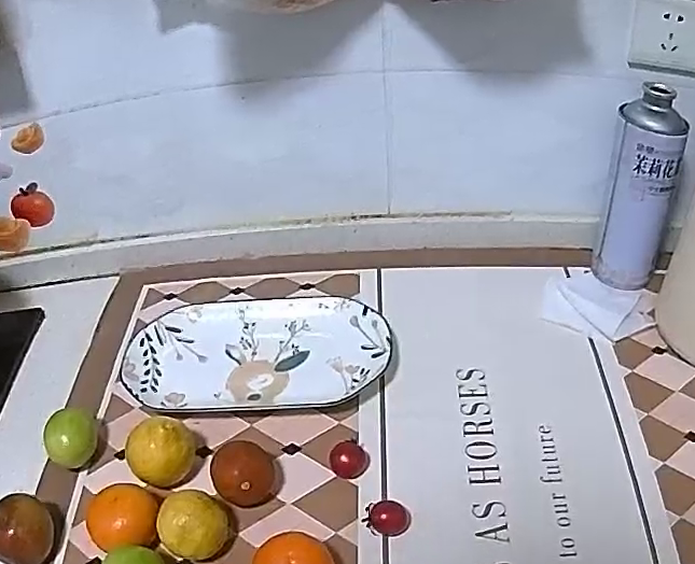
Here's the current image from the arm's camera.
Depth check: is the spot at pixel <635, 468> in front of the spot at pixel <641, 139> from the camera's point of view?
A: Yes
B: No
A
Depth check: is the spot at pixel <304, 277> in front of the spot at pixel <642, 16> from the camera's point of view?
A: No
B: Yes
A
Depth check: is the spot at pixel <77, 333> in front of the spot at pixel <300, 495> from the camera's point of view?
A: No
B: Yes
A
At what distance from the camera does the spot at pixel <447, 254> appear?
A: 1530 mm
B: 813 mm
B
